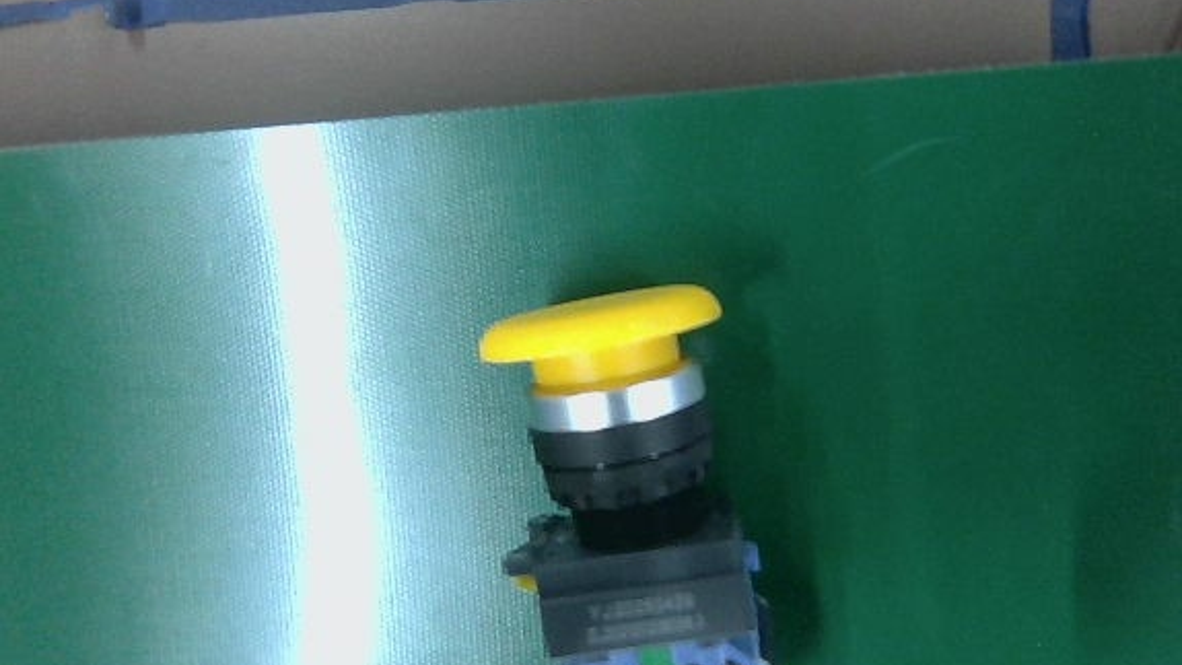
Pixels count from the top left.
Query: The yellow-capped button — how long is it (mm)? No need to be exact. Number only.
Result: 35
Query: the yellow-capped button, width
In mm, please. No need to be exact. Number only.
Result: 15
